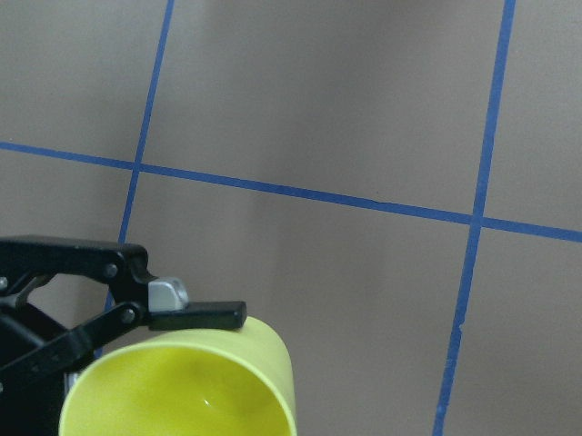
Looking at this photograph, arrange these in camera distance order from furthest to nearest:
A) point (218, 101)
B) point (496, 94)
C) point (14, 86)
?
1. point (14, 86)
2. point (218, 101)
3. point (496, 94)

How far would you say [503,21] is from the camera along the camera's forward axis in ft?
1.38

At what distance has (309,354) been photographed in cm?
44.7

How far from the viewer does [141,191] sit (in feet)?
1.73

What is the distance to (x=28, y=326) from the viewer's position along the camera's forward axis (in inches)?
8.02

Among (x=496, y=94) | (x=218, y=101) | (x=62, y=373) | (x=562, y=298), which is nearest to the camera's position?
(x=62, y=373)

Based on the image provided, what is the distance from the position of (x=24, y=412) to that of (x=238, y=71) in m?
0.41

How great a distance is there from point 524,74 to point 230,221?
1.120ft

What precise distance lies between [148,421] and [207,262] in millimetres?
289

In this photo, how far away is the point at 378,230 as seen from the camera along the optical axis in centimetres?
43.7

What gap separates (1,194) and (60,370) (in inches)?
20.31

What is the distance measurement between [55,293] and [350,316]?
389 mm

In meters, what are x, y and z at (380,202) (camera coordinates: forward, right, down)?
(0.440, 0.094, -0.015)

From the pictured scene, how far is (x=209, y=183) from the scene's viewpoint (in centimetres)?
50.0

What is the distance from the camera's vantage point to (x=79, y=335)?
19.4 cm

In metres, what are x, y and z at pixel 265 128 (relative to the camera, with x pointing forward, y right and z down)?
(0.485, -0.030, -0.102)

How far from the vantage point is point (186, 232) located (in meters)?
0.50

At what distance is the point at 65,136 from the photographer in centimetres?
57.1

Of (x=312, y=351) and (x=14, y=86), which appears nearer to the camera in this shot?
(x=312, y=351)

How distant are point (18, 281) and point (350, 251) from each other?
0.31 meters

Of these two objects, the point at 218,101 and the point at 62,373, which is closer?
the point at 62,373

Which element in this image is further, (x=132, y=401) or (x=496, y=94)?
(x=496, y=94)

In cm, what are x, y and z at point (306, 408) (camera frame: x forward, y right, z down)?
(44.2, 1.7, 20.2)
